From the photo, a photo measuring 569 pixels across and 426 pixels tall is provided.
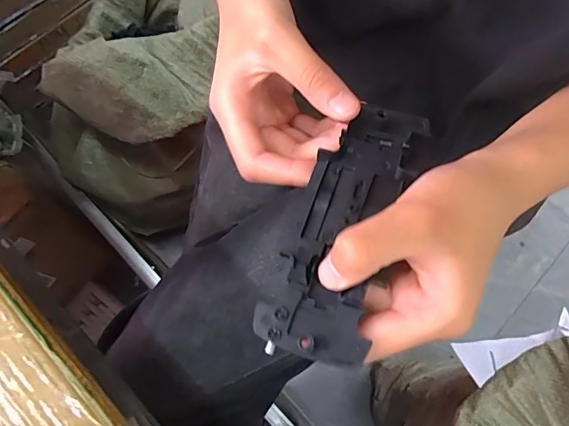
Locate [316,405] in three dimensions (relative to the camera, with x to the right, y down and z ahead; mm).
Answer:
(64, 386, 883)

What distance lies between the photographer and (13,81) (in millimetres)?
910

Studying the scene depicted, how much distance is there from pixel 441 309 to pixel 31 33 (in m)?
0.980

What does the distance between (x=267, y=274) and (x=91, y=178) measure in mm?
526

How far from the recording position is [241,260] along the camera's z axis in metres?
0.400

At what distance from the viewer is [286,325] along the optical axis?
176mm

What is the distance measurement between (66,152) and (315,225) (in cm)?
76.4

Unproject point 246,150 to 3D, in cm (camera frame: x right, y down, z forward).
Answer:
(-1.9, -3.1, 21.8)

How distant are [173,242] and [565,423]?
0.801 meters

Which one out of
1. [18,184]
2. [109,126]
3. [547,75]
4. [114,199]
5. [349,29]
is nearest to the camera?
[547,75]

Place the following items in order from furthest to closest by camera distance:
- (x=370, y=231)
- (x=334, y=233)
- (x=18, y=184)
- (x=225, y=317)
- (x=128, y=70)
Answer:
(x=18, y=184)
(x=128, y=70)
(x=225, y=317)
(x=334, y=233)
(x=370, y=231)

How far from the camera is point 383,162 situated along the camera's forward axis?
211 millimetres

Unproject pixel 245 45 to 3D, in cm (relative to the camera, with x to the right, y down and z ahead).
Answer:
(-2.0, -8.4, 22.1)

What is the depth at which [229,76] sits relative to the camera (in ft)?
0.738

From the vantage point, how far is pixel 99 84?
1.885ft

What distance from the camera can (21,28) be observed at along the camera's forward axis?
0.855 m

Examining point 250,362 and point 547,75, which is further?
point 250,362

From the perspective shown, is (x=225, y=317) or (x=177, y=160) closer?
(x=225, y=317)

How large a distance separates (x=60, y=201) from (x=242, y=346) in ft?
1.964

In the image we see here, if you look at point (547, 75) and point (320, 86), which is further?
point (547, 75)

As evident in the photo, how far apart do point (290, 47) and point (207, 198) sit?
0.273 meters

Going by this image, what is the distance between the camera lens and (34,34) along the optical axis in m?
0.879

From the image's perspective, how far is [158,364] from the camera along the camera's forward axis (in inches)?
15.24
